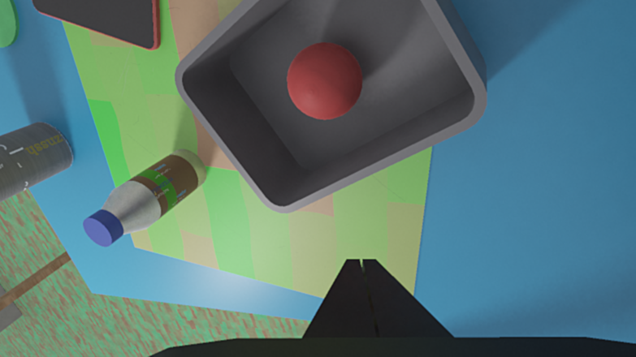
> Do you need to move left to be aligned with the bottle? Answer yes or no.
yes
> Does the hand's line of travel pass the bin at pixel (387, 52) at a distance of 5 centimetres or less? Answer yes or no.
no
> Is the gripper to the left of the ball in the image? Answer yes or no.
no
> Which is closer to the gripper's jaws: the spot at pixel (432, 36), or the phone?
spot at pixel (432, 36)
